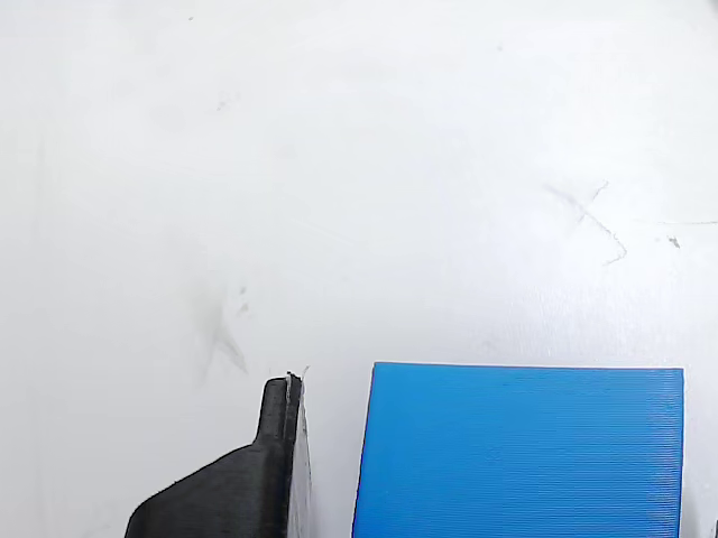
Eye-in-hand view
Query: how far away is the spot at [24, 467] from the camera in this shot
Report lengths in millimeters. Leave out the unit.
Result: 190
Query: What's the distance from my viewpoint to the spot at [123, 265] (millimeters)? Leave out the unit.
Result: 211
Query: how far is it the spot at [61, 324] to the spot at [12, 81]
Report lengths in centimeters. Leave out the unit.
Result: 11.3
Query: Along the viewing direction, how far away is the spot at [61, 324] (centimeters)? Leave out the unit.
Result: 20.7
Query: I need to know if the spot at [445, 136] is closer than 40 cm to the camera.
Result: Yes.
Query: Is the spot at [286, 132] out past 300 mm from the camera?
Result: No.
